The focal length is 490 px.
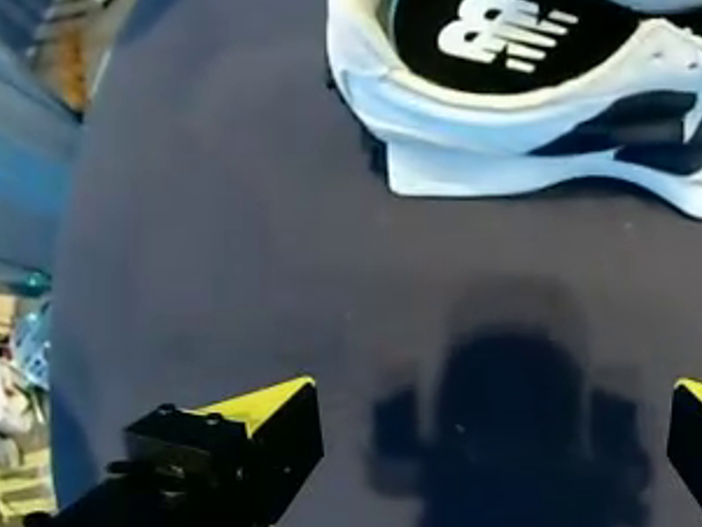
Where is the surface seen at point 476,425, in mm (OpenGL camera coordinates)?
(57, -79, -224)

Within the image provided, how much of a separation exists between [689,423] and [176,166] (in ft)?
1.004

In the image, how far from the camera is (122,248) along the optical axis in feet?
1.028

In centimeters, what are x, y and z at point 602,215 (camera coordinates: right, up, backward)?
(12.2, 2.2, -21.5)

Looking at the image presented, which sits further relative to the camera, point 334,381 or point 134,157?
point 134,157

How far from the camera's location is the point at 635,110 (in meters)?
0.143

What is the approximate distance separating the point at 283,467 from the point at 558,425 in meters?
0.163

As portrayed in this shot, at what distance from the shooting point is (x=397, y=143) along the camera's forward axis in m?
0.215

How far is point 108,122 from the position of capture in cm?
34.0

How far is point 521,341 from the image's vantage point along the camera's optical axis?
0.728 ft

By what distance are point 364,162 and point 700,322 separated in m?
0.193

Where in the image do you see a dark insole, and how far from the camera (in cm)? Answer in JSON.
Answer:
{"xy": [497, 36], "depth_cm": 17.3}

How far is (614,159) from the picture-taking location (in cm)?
18.6

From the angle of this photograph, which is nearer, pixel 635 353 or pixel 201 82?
pixel 635 353

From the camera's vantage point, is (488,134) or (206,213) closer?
(488,134)

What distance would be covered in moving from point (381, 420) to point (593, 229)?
14.3 cm

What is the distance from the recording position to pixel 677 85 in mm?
130

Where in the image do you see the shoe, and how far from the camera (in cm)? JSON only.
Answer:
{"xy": [651, 113], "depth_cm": 14.5}

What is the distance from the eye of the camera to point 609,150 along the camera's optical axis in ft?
0.562
